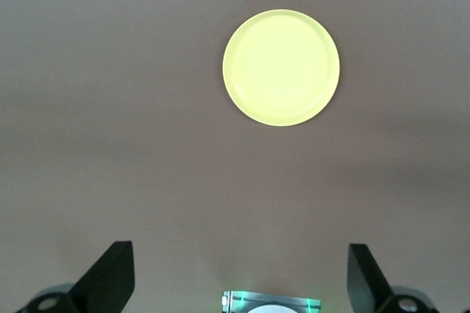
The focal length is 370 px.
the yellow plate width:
0.18 m
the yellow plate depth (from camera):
0.58 m
